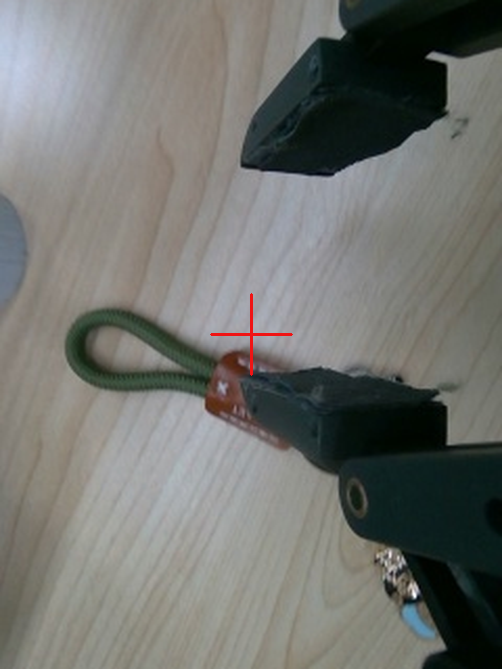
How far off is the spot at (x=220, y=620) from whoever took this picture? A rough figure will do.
7 inches.

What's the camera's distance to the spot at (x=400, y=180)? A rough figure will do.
5 inches.

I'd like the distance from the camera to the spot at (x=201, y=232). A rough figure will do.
6 inches.

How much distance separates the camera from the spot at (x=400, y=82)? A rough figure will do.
3 inches.

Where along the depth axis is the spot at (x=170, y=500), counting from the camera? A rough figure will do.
7 inches.

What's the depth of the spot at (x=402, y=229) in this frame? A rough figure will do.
6 inches.

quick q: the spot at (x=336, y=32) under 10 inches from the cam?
Yes.

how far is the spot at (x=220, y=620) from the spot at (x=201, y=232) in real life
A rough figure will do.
6 inches.

